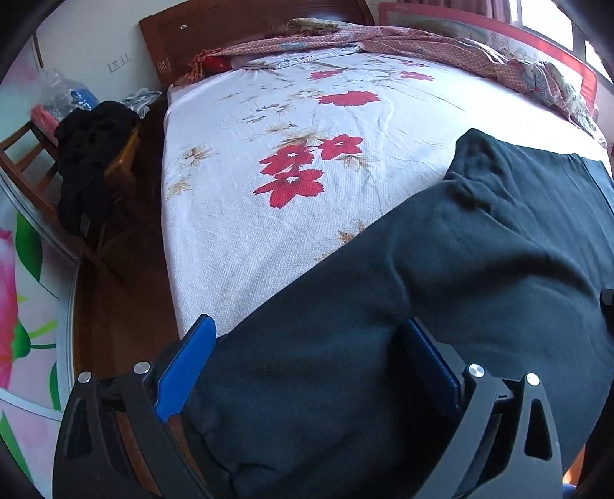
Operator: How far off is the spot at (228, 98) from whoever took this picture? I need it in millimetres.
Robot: Depth: 442 millimetres.
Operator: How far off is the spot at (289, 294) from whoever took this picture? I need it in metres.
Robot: The depth is 0.119 metres.
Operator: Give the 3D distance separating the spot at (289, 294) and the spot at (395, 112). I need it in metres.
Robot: Roughly 0.301 metres.
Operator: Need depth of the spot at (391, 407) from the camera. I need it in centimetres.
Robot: The camera is 8.8 centimetres from the spot at (391, 407).
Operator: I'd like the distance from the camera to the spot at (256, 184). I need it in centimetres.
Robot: 20.6 centimetres, roughly.
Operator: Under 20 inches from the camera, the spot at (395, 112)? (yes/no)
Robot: yes
